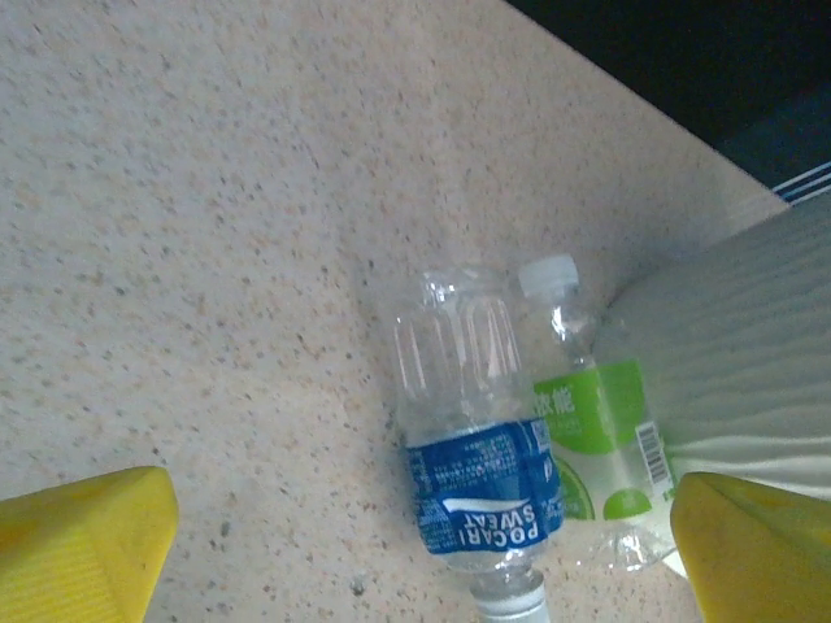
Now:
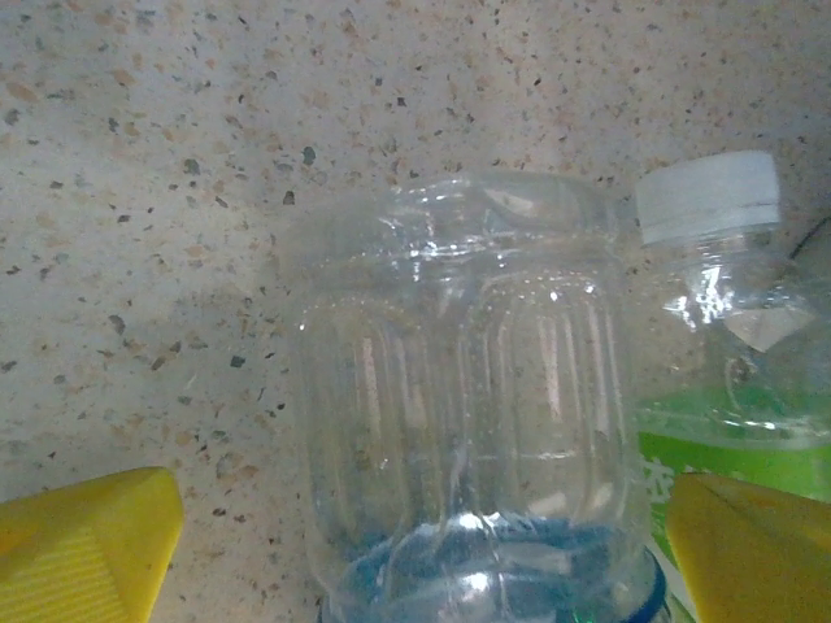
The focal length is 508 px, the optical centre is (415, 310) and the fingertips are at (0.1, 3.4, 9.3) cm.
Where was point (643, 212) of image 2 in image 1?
[522, 284]
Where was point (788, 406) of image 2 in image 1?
[587, 351]
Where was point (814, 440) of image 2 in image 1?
[597, 364]
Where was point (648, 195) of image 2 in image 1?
[524, 276]
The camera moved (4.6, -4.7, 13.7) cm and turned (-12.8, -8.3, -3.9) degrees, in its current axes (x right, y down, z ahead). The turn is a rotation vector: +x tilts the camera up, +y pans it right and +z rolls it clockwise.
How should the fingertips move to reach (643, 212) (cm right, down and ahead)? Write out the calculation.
Match in image 1: (522, 284)
Lens distortion: small
Without the rotation = (522, 284) rotated by (12.8, 8.3, 3.9) degrees = (613, 174)
Disparity in y = 174 − 212 = -38 px
Pixels from centre = 174 − 310 = -136 px
Depth = (focal length × move down − pixels from centre × move ahead) / disparity = (508 × (-4.7) − (-136) × 13.7) / (-38) = (-2387.6 − (-1863.2)) / (-38) = -524.4 / (-38) = 13.8 cm
Right of the camera = (x − centre x) × depth / focal length = (643 − 415) × 13.8 / 508 = 6.2 cm
Down from the camera = (y − centre y) × depth / focal length = (212 − 310) × 13.8 / 508 = -2.7 cm
From the fingertips = (right, down, depth) − fingertips = (6.2, -2.7, 13.8) − (0.1, 3.4, 9.3) = (6.1, -6.1, 4.5) cm
If I closed now, would that point be between the fingertips? no
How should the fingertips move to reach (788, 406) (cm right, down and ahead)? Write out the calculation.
Match in image 1: (587, 351)
Lens distortion: small
Without the rotation = (587, 351) rotated by (12.8, 8.3, 3.9) degrees = (676, 251)
Disparity in y = 251 − 406 = -155 px
Pixels from centre = 251 − 310 = -59 px
Depth = (focal length × move down − pixels from centre × move ahead) / disparity = (508 × (-4.7) − (-59) × 13.7) / (-155) = (-2387.6 − (-808.3)) / (-155) = -1579.3 / (-155) = 10.2 cm
Right of the camera = (x − centre x) × depth / focal length = (788 − 415) × 10.2 / 508 = 7.5 cm
Down from the camera = (y − centre y) × depth / focal length = (406 − 310) × 10.2 / 508 = 1.9 cm
From the fingertips = (right, down, depth) − fingertips = (7.5, 1.9, 10.2) − (0.1, 3.4, 9.3) = (7.4, -1.5, 0.9) cm
If I closed now, would that point be between the fingertips? no
